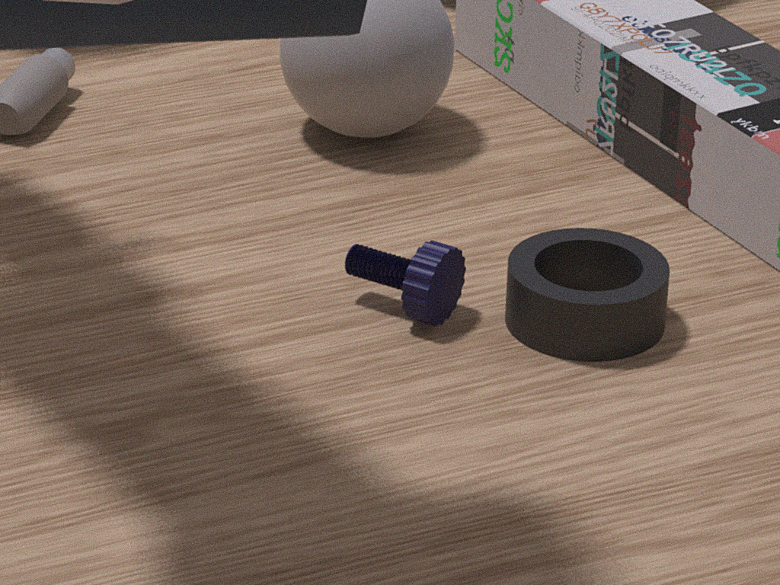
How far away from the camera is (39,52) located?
98.8cm

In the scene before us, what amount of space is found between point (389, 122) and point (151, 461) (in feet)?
0.65

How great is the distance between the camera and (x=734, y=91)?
2.892 ft

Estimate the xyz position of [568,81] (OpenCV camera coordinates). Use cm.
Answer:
(6.0, -7.1, 93.7)

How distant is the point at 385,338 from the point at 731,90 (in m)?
0.15

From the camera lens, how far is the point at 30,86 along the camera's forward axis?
924 mm

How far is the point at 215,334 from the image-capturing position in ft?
2.67

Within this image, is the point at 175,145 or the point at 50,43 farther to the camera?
the point at 175,145

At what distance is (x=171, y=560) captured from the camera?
71.3 centimetres

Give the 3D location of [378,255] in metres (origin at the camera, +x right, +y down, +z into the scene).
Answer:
(-0.004, -0.011, 0.827)

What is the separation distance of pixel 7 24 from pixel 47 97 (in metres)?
0.29

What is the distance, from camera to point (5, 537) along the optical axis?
2.362 ft

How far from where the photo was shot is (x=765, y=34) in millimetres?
1018

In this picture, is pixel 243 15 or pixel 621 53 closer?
pixel 243 15

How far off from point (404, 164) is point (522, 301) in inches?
4.79

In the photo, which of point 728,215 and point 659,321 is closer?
point 659,321

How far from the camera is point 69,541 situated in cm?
71.9

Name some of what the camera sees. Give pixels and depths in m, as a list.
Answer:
- bolt [416, 277]: 0.811 m
- plug [34, 90]: 0.924 m
